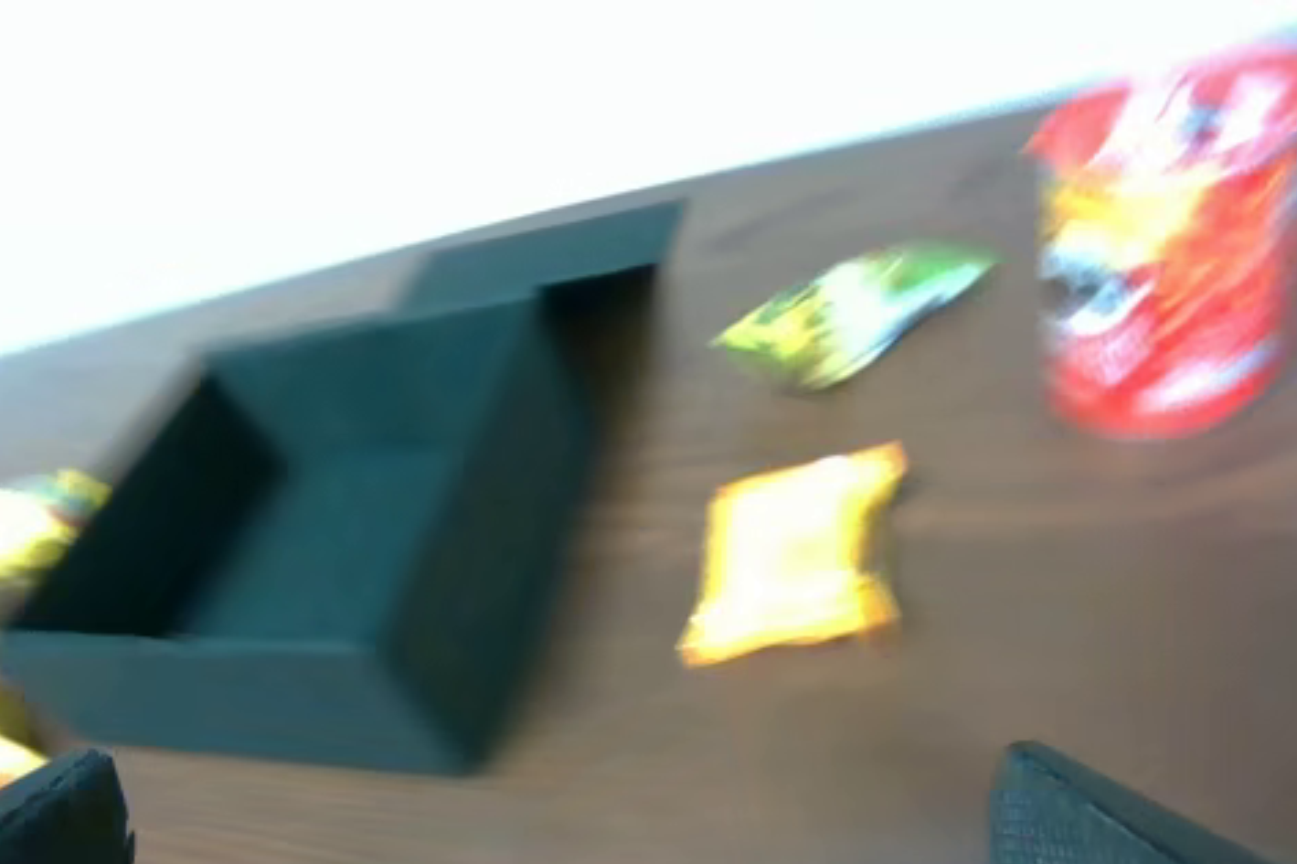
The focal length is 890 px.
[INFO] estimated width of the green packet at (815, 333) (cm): 4.1
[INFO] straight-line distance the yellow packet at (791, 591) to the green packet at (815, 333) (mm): 132
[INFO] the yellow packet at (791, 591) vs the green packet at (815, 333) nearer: yellow packet
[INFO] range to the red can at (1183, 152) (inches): 10.4
